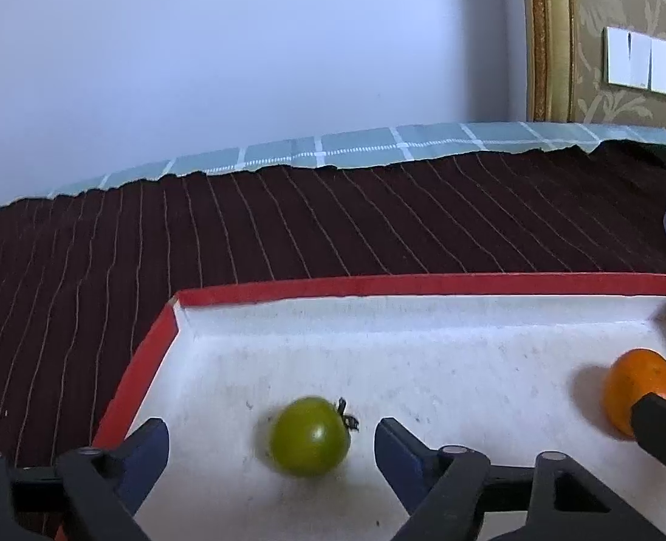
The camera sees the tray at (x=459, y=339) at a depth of 23.9 cm.
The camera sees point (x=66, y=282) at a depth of 32.6 cm.
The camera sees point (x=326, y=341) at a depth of 24.6 cm.
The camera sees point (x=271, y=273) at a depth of 30.6 cm.
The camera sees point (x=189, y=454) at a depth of 19.3 cm.
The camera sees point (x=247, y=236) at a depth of 34.9 cm.
